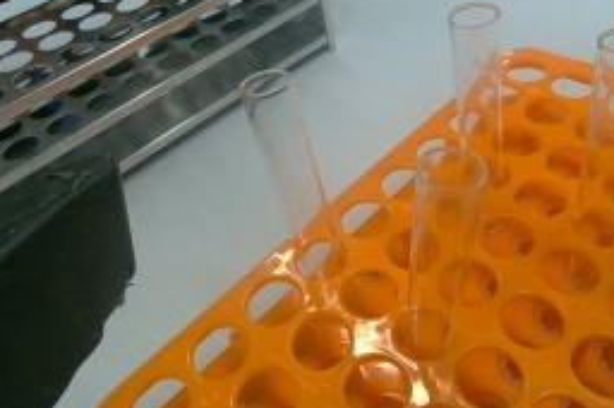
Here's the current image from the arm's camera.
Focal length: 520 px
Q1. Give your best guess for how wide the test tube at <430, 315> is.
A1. 13 millimetres

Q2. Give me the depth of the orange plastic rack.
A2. 154 millimetres

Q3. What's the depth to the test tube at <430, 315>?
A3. 139 millimetres

